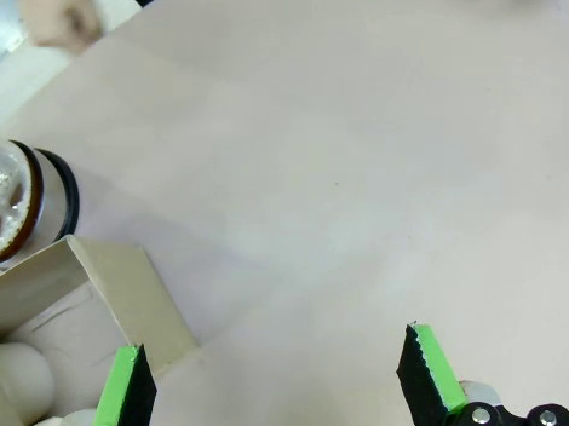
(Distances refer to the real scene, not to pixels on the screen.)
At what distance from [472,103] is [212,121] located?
0.191 meters

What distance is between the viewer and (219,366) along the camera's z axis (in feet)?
0.912

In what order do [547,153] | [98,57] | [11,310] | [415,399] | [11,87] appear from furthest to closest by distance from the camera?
[11,87] → [98,57] → [547,153] → [11,310] → [415,399]

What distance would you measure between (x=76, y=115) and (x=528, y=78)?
361 millimetres

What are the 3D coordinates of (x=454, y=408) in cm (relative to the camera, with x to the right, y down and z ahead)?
(4.3, 4.7, 9.5)

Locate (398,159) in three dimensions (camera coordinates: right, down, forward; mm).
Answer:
(79, -37, 294)

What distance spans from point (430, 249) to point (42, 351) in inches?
11.58

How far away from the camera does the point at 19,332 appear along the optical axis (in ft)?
0.967

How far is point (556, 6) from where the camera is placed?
30.7 cm

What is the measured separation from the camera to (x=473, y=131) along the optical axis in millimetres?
293

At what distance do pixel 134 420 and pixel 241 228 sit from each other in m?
0.195

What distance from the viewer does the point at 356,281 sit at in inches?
11.07

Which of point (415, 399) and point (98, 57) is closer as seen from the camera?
point (415, 399)

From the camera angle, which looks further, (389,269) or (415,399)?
(389,269)

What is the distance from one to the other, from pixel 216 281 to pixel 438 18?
0.263m

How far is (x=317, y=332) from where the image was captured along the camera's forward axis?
277 mm

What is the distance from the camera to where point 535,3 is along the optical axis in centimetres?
30.9

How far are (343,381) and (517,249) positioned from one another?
14.9 centimetres

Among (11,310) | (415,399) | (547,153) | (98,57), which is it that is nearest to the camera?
(415,399)

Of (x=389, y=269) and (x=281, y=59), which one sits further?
(x=281, y=59)

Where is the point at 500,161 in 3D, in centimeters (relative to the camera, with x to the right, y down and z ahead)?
(15.4, -3.8, 28.7)

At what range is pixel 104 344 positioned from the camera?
287 millimetres

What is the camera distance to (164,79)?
0.323 metres
